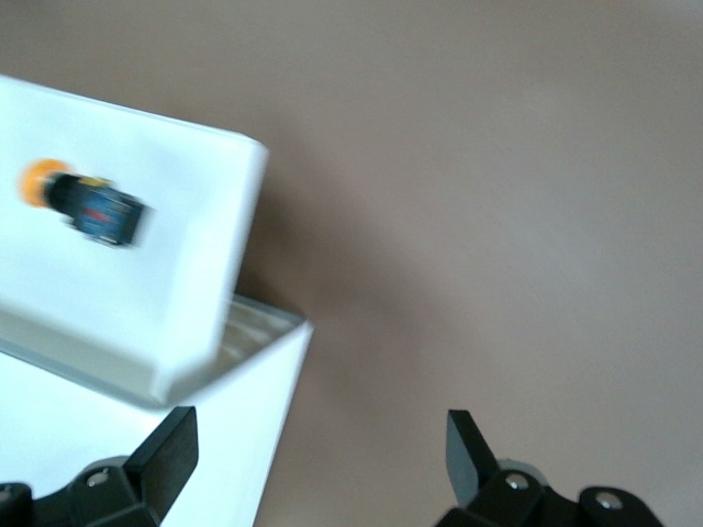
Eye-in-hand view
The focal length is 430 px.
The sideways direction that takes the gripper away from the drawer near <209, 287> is right.
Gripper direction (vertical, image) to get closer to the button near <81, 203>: up.
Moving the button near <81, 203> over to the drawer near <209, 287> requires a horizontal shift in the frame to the right.
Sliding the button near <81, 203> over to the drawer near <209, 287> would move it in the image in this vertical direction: down.
